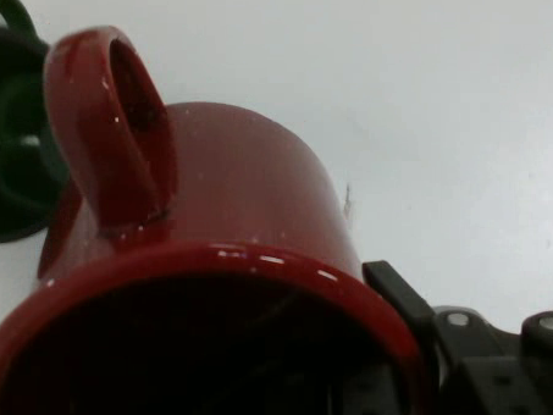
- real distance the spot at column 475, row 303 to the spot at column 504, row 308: 15 millimeters
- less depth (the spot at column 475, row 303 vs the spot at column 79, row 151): the spot at column 79, row 151
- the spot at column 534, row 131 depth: 372 millimeters
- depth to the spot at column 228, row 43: 369 millimeters
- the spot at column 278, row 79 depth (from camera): 370 millimeters
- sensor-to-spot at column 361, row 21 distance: 367 millimeters
